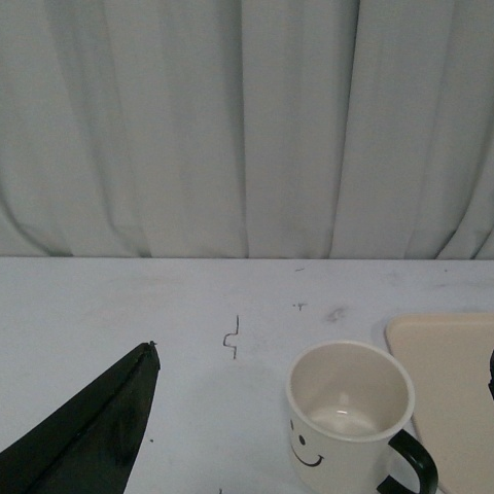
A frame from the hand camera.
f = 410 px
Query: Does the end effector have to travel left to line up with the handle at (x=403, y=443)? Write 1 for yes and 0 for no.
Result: 0
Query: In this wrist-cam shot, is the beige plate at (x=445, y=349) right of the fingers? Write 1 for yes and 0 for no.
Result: 1
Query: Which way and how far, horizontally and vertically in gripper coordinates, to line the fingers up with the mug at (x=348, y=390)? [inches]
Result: Shift 2.2 in right and 8.9 in down.
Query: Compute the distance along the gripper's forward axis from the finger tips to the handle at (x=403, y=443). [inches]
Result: About 3.9 in, forward only.
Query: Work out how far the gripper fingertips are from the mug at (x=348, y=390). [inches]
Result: 11.6 in in a straight line.
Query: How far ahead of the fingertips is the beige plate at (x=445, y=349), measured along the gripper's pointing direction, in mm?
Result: Something like 266 mm.
